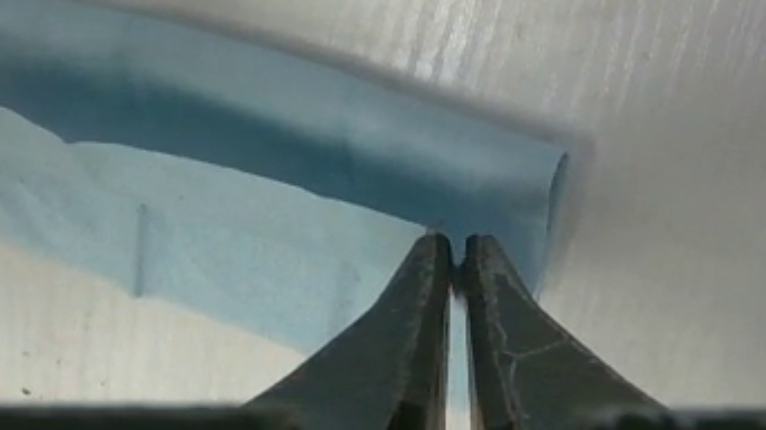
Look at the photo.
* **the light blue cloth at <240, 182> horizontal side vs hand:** left
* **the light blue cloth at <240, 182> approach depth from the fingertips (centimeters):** 2.5
